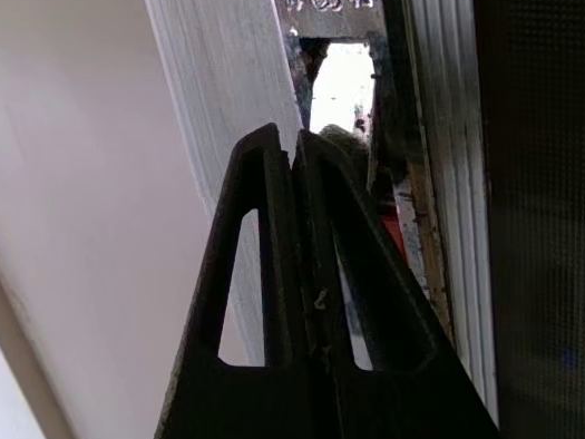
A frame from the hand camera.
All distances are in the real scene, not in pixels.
Going straight from pixel [106, 295] to pixel [65, 146] covers 17.2 cm.
Of pixel [106, 295] and pixel [35, 20], the one with the larger depth is pixel [106, 295].
The camera sees pixel [65, 146] at a depth of 58.7 cm.
Pixel [39, 425] has a depth from the camera of 97.2 cm.
The scene depth at pixel [69, 3] is 48.2 cm.
